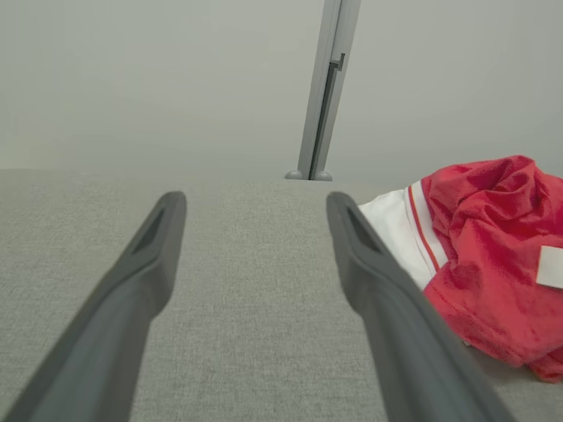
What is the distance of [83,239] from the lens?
333mm

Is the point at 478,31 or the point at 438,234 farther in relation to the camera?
the point at 478,31

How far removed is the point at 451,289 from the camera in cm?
26.5

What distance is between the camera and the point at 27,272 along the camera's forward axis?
290 mm

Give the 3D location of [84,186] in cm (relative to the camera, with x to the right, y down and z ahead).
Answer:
(-23.5, -2.9, 42.6)

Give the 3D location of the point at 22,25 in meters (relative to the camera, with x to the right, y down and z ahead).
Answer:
(-0.466, -0.334, 0.604)

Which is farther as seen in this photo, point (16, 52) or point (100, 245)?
point (16, 52)

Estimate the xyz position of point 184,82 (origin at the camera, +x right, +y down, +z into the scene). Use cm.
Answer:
(-19.0, -25.3, 69.6)

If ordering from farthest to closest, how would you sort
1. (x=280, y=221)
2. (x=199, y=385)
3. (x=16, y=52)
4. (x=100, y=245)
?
(x=16, y=52), (x=280, y=221), (x=100, y=245), (x=199, y=385)

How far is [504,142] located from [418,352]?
37.52 inches

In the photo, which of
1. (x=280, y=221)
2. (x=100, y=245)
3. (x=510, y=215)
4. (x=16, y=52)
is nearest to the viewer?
(x=510, y=215)

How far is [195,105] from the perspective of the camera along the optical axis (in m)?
0.723

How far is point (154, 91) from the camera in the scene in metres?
0.698

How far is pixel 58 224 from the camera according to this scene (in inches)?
13.71

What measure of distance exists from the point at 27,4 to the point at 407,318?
799 mm

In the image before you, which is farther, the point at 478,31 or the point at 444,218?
the point at 478,31

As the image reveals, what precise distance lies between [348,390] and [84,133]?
0.711 m

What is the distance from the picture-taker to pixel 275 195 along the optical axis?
0.450 metres

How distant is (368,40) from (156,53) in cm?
41.3

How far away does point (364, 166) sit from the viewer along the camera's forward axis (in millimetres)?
850

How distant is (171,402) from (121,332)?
18.4cm

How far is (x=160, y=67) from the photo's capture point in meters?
0.676

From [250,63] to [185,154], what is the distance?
0.238 m
